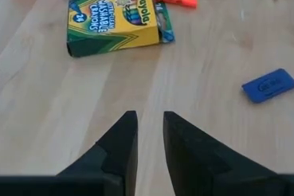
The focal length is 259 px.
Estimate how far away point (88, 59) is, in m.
0.29
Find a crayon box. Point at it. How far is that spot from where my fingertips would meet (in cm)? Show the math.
Where the fingertips would meet: pixel (150, 123), depth ≈ 11.0 cm
Crayon box: pixel (118, 17), depth ≈ 28.0 cm
Ahead = object depth − fingertip depth = 28.0 − 11.0 = 17.0 cm
Right of the fingertips ≈ -2.0 cm
Down from the fingertips ≈ -8.6 cm
Total distance = √(ahead² + right² + down²) = √(17.0² + (-2.0)² + (-8.6)²) = 19.2 cm
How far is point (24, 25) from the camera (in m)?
0.33
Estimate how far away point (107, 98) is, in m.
0.26
